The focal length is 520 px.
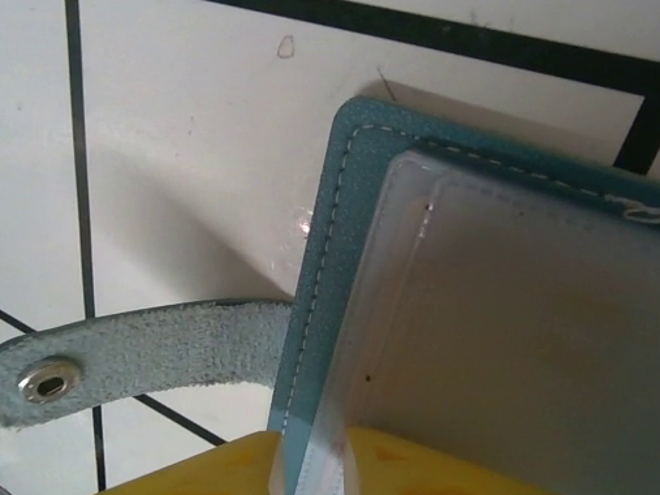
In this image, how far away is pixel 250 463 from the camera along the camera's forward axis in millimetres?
75

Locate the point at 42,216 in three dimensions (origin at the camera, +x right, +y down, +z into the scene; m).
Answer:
(-0.072, -0.008, 0.125)

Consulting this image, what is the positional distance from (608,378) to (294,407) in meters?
0.055

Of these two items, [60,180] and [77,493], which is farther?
[77,493]

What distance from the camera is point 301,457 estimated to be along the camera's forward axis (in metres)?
0.101

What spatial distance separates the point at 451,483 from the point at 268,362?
0.045 metres

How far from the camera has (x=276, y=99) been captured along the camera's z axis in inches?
3.38

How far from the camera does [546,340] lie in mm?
70

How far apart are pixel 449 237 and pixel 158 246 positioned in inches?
2.62

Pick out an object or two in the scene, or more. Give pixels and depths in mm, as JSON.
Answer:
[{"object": "pale panel", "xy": [536, 340], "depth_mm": 71}]

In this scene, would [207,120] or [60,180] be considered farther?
[60,180]

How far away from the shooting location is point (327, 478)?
0.322 feet

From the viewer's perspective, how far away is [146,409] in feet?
0.441

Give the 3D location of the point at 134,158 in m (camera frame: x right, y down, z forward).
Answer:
(-0.040, -0.018, 0.104)

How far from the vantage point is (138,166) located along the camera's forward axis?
0.343 ft

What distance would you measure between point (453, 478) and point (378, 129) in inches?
1.98

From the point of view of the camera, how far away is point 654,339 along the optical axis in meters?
0.065

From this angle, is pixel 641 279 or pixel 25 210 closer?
pixel 641 279
